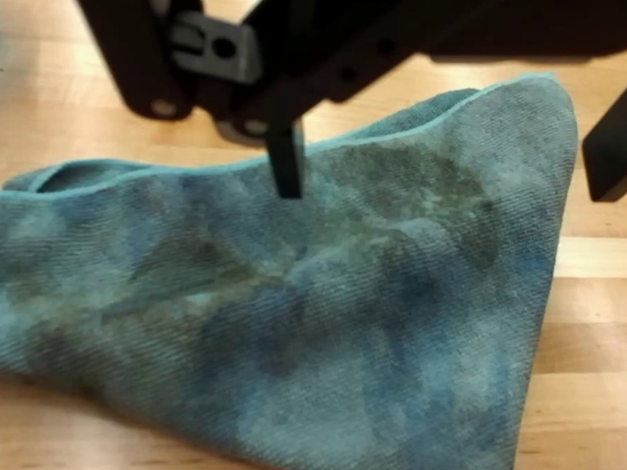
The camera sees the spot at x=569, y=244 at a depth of 8.5 inches.
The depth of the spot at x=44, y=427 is 6.3 inches.
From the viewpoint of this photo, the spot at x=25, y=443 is 6.2 inches away.
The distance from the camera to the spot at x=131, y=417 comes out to 6.3 inches.
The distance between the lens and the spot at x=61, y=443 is 6.3 inches.
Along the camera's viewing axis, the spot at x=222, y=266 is 6.8 inches out.
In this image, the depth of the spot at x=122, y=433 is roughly 6.3 inches.
